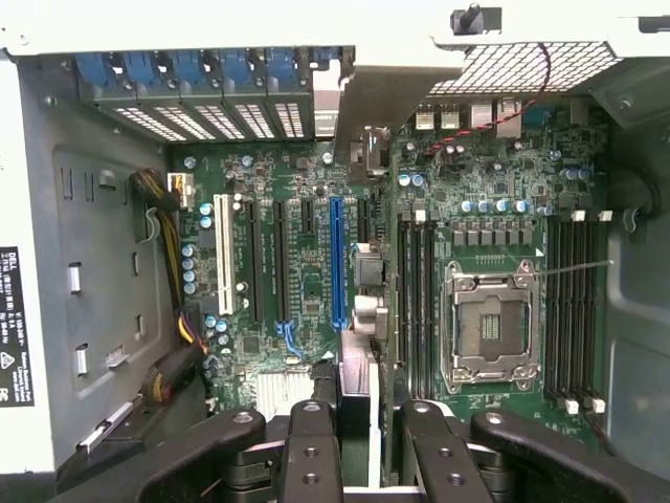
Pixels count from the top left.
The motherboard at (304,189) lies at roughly 30.3 centimetres from the camera.
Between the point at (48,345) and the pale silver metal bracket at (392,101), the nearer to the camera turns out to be the pale silver metal bracket at (392,101).
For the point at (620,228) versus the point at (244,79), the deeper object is the point at (620,228).
